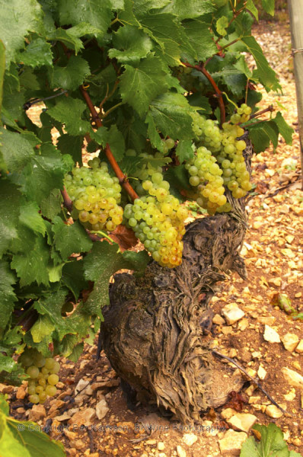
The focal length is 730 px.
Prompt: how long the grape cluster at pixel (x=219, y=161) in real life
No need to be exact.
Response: I'd put the grape cluster at pixel (x=219, y=161) at 17 cm.

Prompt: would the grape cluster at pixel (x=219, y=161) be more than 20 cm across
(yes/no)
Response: no

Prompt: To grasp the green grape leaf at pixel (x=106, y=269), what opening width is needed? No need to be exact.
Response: I'd estimate 9 cm.

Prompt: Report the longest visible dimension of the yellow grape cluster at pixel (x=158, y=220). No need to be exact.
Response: 13 cm.

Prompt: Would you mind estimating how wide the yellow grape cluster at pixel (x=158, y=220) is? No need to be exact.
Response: 8 cm wide.

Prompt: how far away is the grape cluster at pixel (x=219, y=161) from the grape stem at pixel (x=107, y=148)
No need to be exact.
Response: Close to 21 cm.

